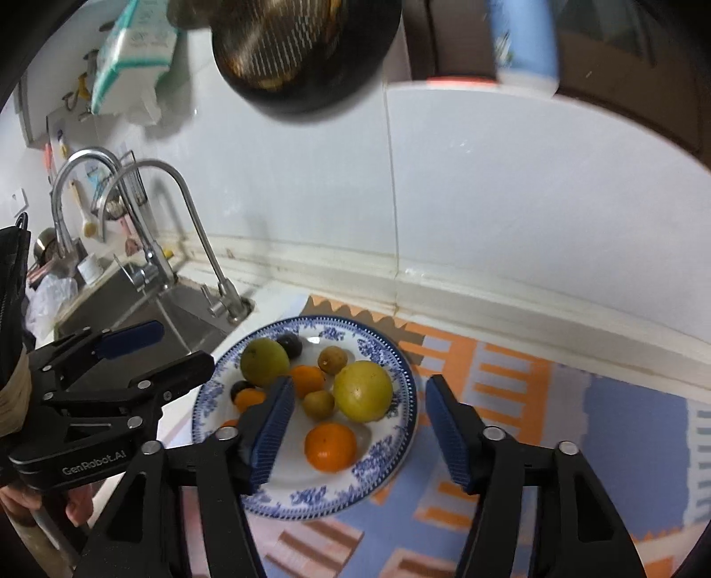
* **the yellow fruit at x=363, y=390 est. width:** 4.7 centimeters.
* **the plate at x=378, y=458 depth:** 18.6 centimeters.
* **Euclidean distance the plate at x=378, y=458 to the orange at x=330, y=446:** 4.0 centimeters.
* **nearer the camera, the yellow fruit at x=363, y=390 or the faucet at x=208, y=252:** The yellow fruit.
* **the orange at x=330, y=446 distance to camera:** 17.5 centimeters.
